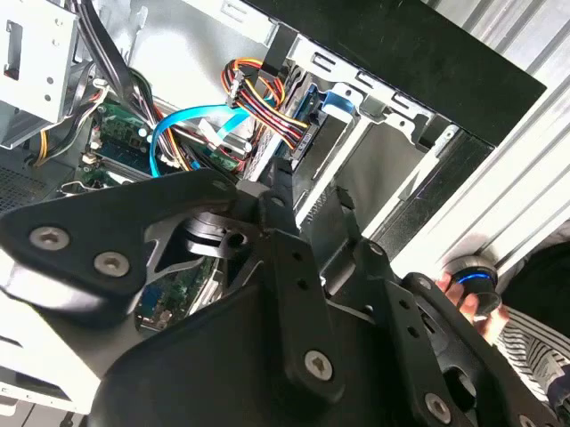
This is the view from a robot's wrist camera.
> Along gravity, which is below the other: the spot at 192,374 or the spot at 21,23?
The spot at 21,23
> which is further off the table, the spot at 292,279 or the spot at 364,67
The spot at 292,279
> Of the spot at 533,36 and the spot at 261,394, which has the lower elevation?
The spot at 533,36
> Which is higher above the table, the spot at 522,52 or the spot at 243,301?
The spot at 243,301
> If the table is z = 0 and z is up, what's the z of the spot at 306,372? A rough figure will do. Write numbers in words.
Three hundred seventeen millimetres
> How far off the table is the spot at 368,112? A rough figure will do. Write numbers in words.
One hundred fifty-one millimetres
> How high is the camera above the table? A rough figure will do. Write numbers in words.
Three hundred fifty-two millimetres
